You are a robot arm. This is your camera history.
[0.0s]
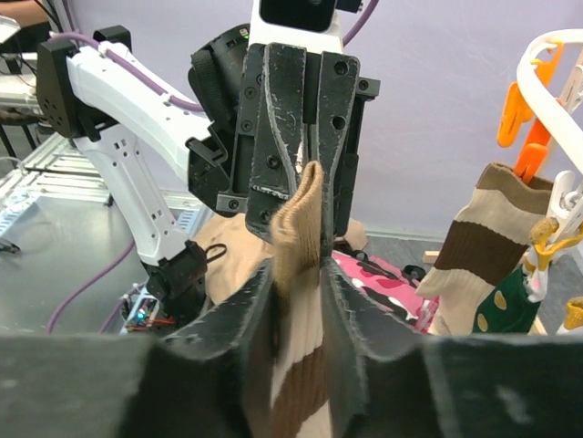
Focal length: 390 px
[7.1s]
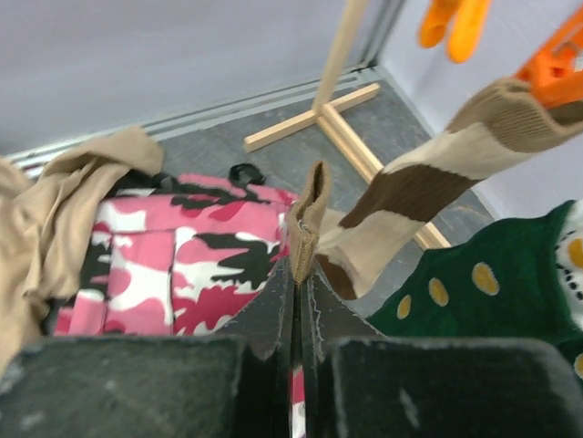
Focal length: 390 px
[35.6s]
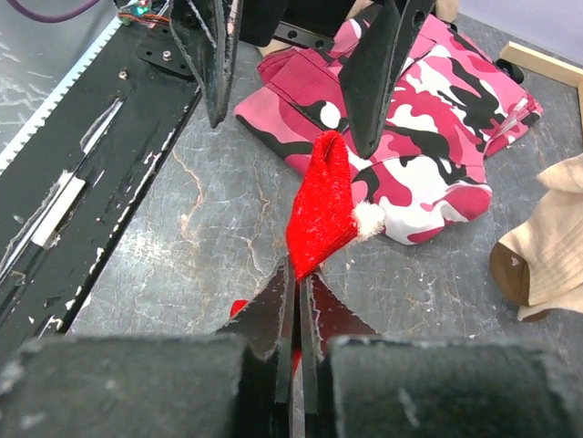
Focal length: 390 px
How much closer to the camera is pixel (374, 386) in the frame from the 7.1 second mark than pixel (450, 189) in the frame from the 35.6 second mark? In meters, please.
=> 0.373 meters
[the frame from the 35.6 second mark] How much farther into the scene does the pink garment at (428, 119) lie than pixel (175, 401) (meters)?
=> Approx. 0.411 meters
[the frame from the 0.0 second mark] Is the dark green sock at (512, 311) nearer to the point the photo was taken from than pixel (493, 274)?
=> Yes
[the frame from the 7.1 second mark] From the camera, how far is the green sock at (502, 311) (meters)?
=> Approx. 0.204 meters
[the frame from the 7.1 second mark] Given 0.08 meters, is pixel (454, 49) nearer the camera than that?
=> No
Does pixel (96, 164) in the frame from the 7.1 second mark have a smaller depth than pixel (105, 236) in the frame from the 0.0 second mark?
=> Yes
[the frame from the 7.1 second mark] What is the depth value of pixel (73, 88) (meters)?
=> Approx. 0.529 meters
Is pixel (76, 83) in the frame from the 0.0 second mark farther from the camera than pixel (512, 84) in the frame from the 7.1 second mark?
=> Yes
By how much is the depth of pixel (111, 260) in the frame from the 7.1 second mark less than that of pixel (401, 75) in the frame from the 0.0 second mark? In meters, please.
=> 0.254 meters
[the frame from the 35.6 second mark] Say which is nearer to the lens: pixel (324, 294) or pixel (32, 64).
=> Pixel (324, 294)
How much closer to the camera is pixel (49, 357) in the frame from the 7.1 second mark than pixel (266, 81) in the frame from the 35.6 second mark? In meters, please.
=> 0.410 meters
